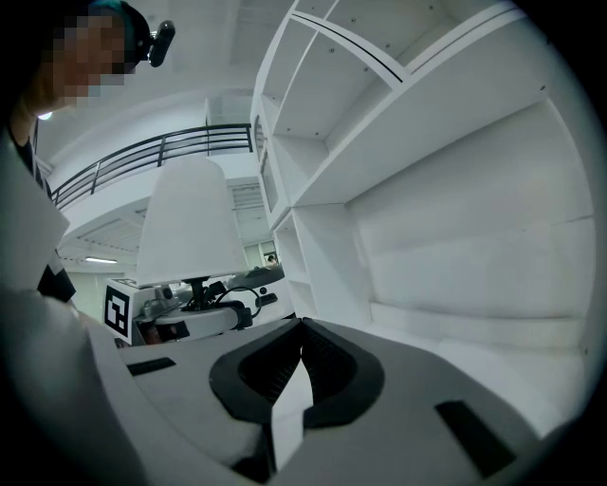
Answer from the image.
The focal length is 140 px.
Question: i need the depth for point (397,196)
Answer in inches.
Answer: Point (397,196) is at a depth of 15.0 inches.

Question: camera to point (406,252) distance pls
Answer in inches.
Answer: The photo places point (406,252) at a depth of 15.5 inches.

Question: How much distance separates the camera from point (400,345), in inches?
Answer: From the lens, point (400,345) is about 2.5 inches away.

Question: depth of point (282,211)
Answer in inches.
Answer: The z-distance from the camera to point (282,211) is 19.9 inches.

